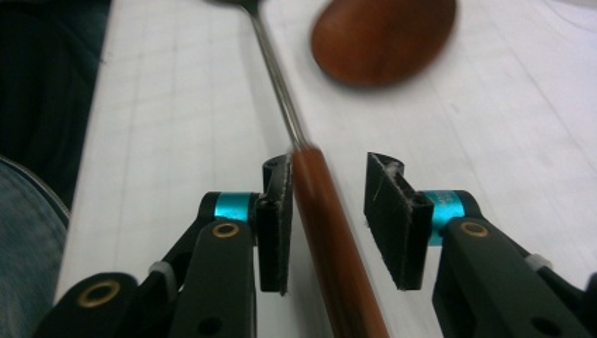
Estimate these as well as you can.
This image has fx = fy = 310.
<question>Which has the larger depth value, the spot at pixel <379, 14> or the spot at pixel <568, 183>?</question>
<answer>The spot at pixel <379, 14>.</answer>
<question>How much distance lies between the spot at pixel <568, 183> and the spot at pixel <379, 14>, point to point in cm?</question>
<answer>Approx. 12.3 centimeters.</answer>
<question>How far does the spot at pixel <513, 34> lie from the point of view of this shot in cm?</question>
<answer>Approx. 16.8 centimeters.</answer>
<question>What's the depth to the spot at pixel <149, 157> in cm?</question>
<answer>Approx. 16.1 centimeters.</answer>
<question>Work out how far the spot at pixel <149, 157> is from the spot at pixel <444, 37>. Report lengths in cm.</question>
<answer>Approx. 16.2 centimeters.</answer>
